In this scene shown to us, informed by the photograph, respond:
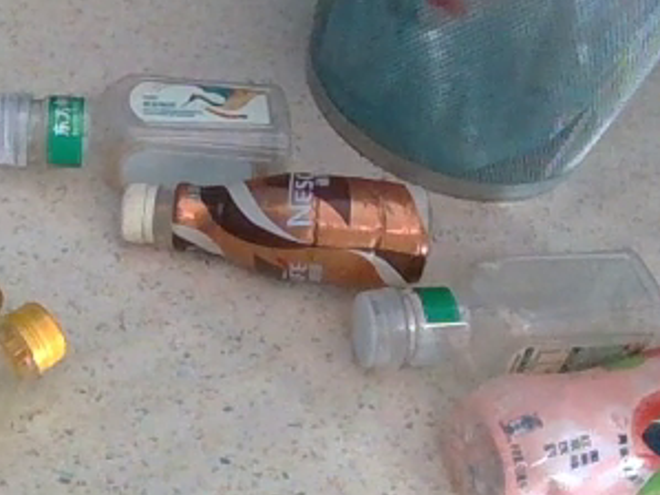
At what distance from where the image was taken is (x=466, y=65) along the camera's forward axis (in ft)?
1.631

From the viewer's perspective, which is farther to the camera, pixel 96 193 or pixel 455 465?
pixel 96 193

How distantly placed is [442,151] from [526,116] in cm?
6.0

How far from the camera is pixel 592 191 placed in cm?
59.9

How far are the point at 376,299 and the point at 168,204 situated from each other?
120 millimetres

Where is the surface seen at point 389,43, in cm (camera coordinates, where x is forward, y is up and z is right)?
(51.0, 12.3, 3.6)

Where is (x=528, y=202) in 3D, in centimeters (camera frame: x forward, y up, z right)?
(57.6, 3.1, 13.2)

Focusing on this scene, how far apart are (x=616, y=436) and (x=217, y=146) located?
24.7 centimetres

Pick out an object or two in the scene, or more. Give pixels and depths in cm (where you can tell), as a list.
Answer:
- green-banded clear bottle [182, 116]
- brown-labelled bottle [292, 226]: 44.7 cm
- pink bottle [619, 438]: 41.2 cm
- green-ringed clear bottle [541, 306]

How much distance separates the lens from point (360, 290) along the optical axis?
0.494m

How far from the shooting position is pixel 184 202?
45.6cm

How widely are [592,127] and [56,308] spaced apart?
334 mm

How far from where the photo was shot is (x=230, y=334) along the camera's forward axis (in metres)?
0.457

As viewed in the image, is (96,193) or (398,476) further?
(96,193)

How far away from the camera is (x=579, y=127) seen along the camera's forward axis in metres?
0.527

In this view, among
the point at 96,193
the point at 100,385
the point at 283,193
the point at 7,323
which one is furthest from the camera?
the point at 96,193

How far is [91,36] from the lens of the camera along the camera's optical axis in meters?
0.571

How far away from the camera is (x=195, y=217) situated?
45.5cm
